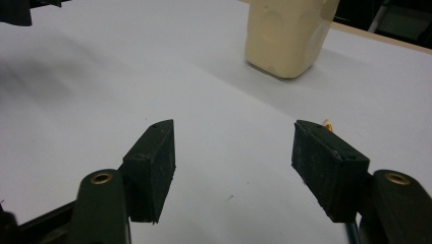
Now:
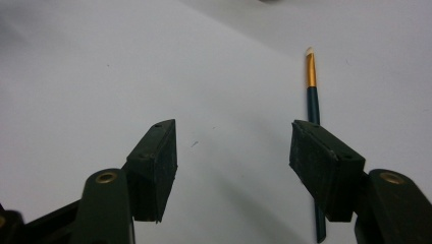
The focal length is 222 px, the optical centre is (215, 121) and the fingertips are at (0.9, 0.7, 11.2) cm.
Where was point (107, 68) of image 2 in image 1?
[144, 121]
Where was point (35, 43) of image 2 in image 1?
[78, 94]
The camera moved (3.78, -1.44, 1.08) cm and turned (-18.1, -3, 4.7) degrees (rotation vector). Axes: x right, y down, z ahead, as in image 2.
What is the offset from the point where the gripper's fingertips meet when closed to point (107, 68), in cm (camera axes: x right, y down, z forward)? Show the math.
Match in image 1: (144, 121)
Lens distortion: small
Without the rotation = (144, 121) rotated by (18.1, 3, -4.7) degrees = (151, 55)
Shift in x = 151 - 107 = 44 px
Pixels from centre = 151 - 215 = -64 px
Depth = (focal length · move right - pixels from centre · move ahead) / shift = (222 · 3.78 - (-64) · 1.08) / 44 = (839.16 - (-69.12)) / 44 = 908.28 / 44 = 20.6 cm
Right of the camera = (x - centre x) · depth / focal length = (107 - 215) · 20.6 / 222 = -10.0 cm
Down from the camera = (y - centre y) · depth / focal length = (68 - 121) · 20.6 / 222 = -4.9 cm
Offset = (right, down, depth) - fingertips = (-10.0, -4.9, 20.6) - (0.9, 0.7, 11.2) = (-10.9, -5.6, 9.4) cm
Is that point where the fingertips would close? no
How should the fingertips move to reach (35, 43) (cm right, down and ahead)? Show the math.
Match in image 1: (78, 94)
Lens distortion: small
Without the rotation = (78, 94) rotated by (18.1, 3, -4.7) degrees = (78, 32)
Shift in x = 78 - 35 = 43 px
Pixels from centre = 78 - 215 = -137 px
Depth = (focal length · move right - pixels from centre · move ahead) / shift = (222 · 3.78 - (-137) · 1.08) / 43 = (839.16 - (-147.96)) / 43 = 987.12 / 43 = 23.0 cm
Right of the camera ≈ -18.9 cm
Down from the camera ≈ -8.2 cm
Offset = (right, down, depth) - fingertips = (-18.9, -8.2, 23.0) - (0.9, 0.7, 11.2) = (-19.8, -8.9, 11.8) cm
Is that point where the fingertips would close? no
